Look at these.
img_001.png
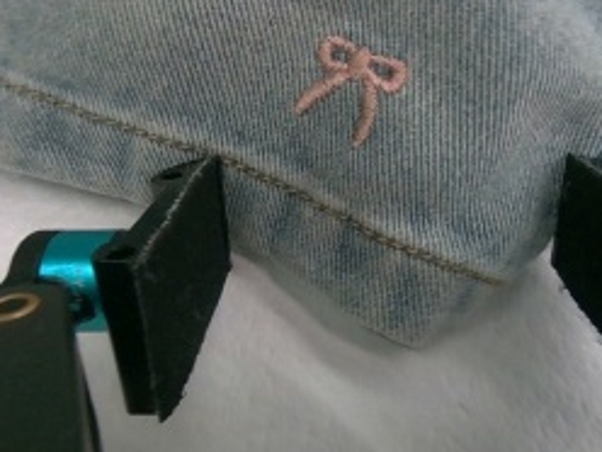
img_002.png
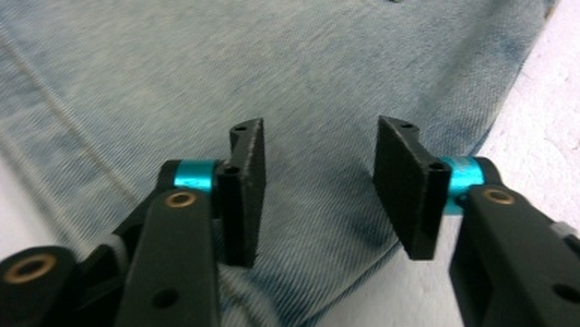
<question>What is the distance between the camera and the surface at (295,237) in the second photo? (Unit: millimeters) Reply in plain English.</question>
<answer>The surface at (295,237) in the second photo sits about 97mm away.</answer>
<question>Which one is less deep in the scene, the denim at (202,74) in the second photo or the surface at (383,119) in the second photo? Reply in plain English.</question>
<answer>Should be the surface at (383,119) in the second photo.</answer>
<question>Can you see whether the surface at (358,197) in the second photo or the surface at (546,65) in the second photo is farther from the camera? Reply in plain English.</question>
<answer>It would be the surface at (546,65) in the second photo.</answer>
